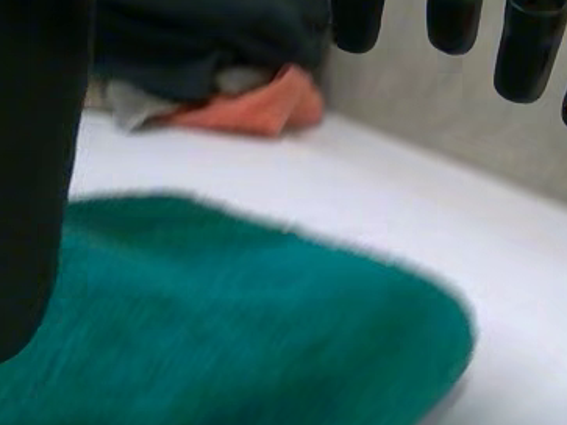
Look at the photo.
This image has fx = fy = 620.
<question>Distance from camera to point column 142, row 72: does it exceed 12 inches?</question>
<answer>yes</answer>
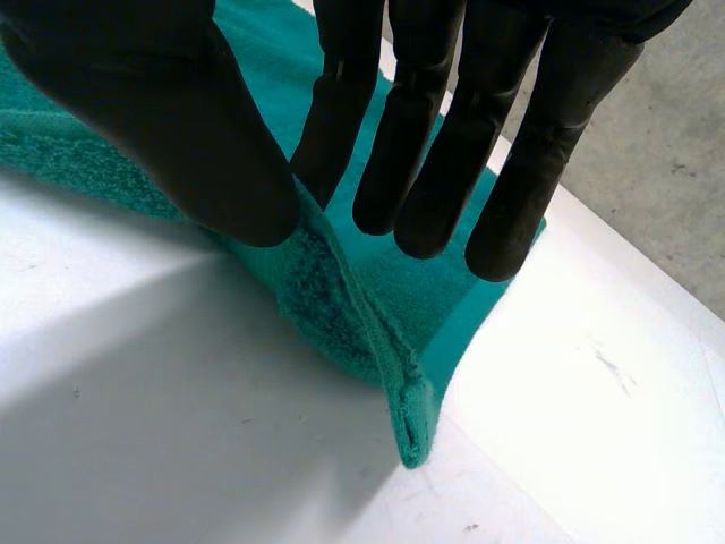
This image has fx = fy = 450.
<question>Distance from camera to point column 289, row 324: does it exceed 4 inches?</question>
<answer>yes</answer>
